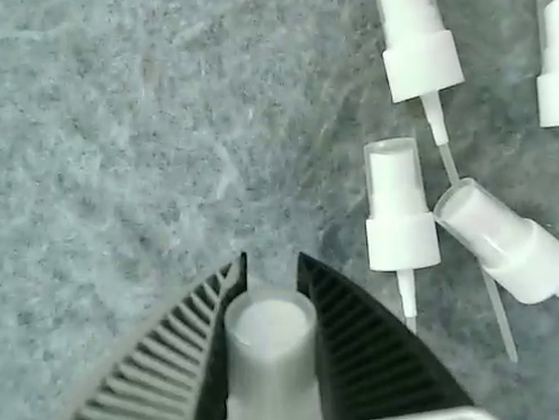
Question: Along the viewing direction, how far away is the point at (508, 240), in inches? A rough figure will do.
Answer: approximately 6 inches

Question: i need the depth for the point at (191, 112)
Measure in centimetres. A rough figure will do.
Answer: approximately 17 centimetres

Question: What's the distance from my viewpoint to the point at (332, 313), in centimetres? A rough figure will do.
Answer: approximately 11 centimetres

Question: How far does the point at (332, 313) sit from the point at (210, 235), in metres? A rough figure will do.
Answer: approximately 0.07 metres

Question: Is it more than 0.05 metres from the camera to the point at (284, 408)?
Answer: yes

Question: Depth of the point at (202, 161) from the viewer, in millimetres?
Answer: approximately 172 millimetres

